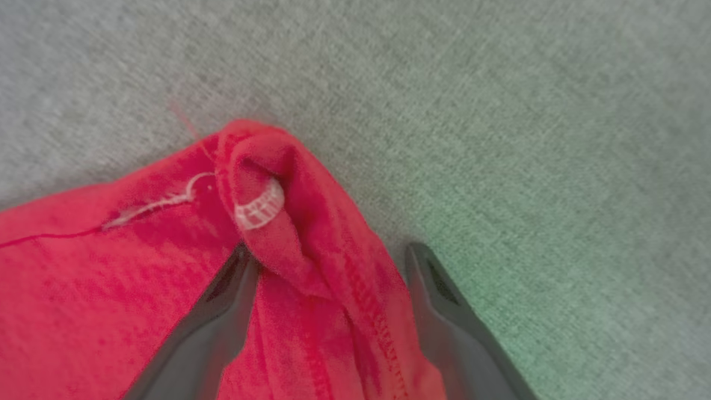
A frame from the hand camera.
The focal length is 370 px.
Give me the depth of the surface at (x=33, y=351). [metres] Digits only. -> 0.097
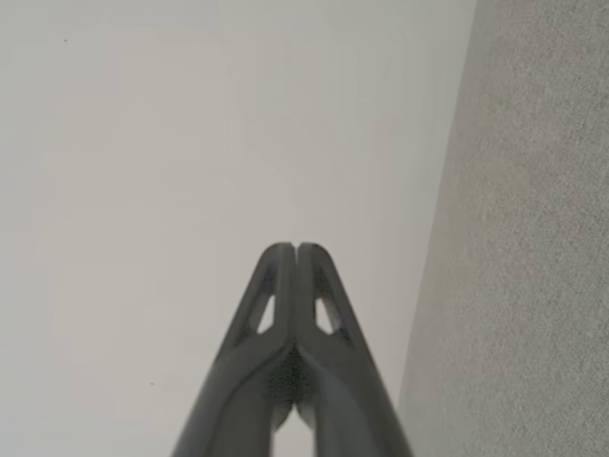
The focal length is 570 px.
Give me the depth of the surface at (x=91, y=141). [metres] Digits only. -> 0.560
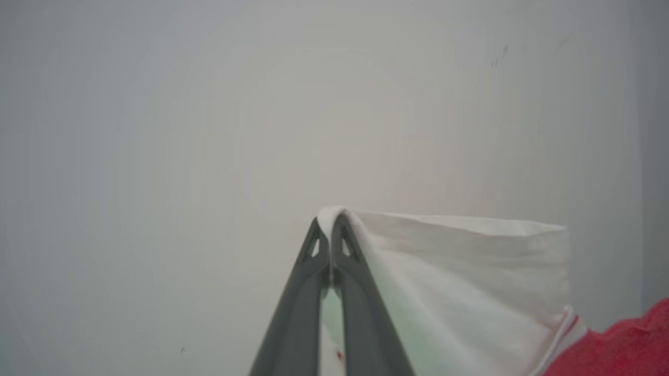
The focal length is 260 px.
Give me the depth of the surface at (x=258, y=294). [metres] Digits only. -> 0.371
